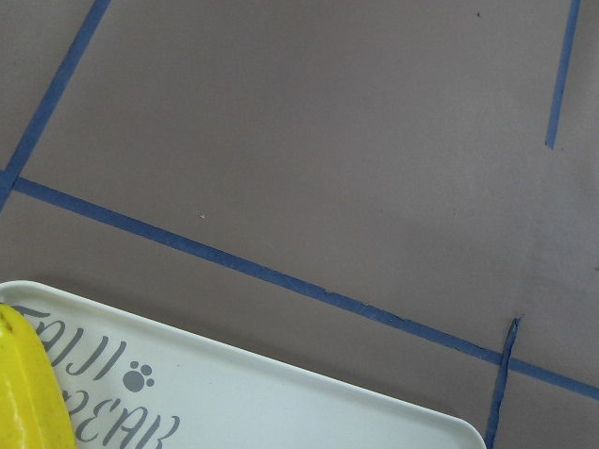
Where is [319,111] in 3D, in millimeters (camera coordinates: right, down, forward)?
(16, -93, 361)

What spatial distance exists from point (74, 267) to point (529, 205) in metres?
0.378

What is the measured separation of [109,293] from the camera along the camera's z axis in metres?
0.297

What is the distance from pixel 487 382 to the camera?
35.8 centimetres

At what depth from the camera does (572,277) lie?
1.306ft

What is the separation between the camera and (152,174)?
1.044 feet

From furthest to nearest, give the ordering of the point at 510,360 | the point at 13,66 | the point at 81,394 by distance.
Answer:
the point at 510,360 → the point at 13,66 → the point at 81,394

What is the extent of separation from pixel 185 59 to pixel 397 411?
31.4 cm

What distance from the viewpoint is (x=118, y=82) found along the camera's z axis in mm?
323

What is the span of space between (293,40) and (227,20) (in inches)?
2.18

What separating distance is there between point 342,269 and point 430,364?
4.09 inches

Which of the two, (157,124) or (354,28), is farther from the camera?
(354,28)

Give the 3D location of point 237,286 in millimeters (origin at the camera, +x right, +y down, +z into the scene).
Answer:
(-45, 45, 320)

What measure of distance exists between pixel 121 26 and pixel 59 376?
25.3 cm

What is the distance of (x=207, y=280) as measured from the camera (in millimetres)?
315

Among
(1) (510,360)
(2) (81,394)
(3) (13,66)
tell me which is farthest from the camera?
(1) (510,360)

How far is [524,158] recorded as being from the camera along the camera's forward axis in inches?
16.02

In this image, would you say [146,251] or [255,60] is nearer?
[146,251]

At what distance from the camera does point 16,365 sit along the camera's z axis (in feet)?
0.806

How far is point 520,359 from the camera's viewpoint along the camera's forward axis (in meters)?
0.370

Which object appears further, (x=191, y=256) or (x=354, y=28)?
(x=354, y=28)

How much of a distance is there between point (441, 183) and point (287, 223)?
5.64 inches

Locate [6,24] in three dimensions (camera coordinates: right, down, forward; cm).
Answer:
(-20.8, -14.2, 31.0)
